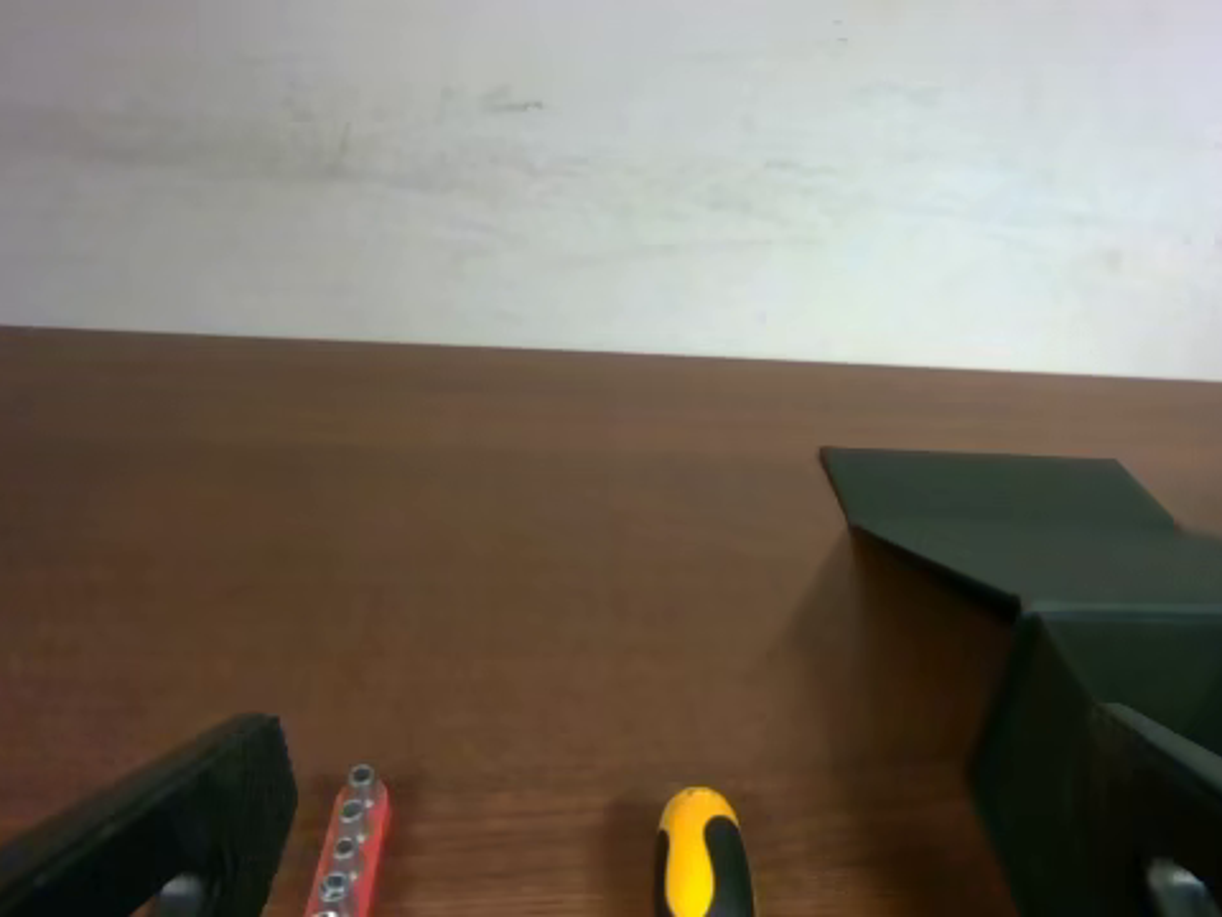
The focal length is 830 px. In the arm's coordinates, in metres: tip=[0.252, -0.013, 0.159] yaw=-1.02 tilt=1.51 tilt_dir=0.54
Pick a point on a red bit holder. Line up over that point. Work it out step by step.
Red bit holder: pixel (355, 844)
Spot straight below the gripper: below the image
Offset right in the image ≈ -0.084 m
Offset up in the image ≈ 0.092 m
Image right, in the arm's axes = (cos(yaw), sin(yaw)) = (cos(-1.02), sin(-1.02)) = (0.523, -0.852)
Image up, in the arm's axes = (-sin(yaw), cos(yaw)) = (0.852, 0.523)
Move = offset right · image right + offset up · image up = -0.084 · (0.523, -0.852) + 0.092 · (0.852, 0.523) = (0.034, 0.120) m
Target = tip + move = (0.252, -0.013) + (0.034, 0.120) = (0.286, 0.107) m
Length of the move = √(0.034² + 0.120²) = 0.125 m
Already lined up (within 0.02 m)? 0.125 ≥ 0.02, so no
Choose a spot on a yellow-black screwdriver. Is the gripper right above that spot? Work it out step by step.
Yellow-black screwdriver: pixel (703, 874)
Spot straight below the gripper: below the image
Offset right in the image ≈ 0.020 m
Offset up in the image ≈ 0.080 m
Image right, in the arm's axes = (cos(yaw), sin(yaw)) = (cos(-1.02), sin(-1.02)) = (0.523, -0.852)
Image up, in the arm's axes = (-sin(yaw), cos(yaw)) = (0.852, 0.523)
Move = offset right · image right + offset up · image up = 0.020 · (0.523, -0.852) + 0.080 · (0.852, 0.523) = (0.079, 0.025) m
Target = tip + move = (0.252, -0.013) + (0.079, 0.025) = (0.331, 0.012) m
Length of the move = √(0.079² + 0.025²) = 0.083 m
Lined up (within 0.02 m)? 0.083 ≥ 0.02, so no
